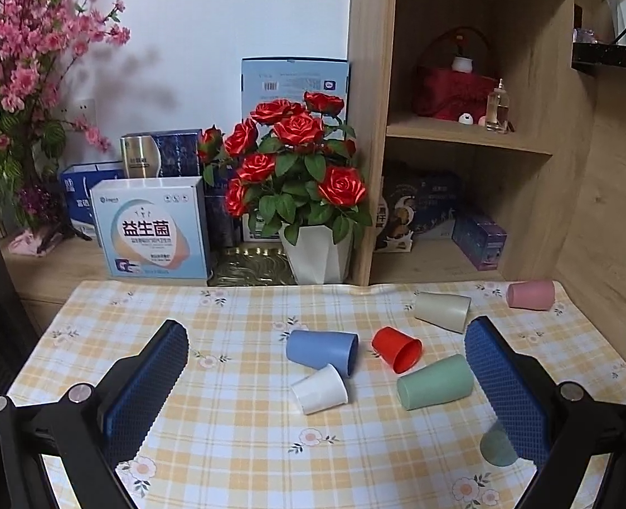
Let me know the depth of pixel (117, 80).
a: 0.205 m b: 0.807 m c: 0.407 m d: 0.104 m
b
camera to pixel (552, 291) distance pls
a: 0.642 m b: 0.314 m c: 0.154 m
a
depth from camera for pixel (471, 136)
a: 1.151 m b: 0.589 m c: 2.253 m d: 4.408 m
b
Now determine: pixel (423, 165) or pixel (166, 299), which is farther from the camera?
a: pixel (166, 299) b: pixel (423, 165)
b
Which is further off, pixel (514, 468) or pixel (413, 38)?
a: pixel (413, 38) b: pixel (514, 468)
a
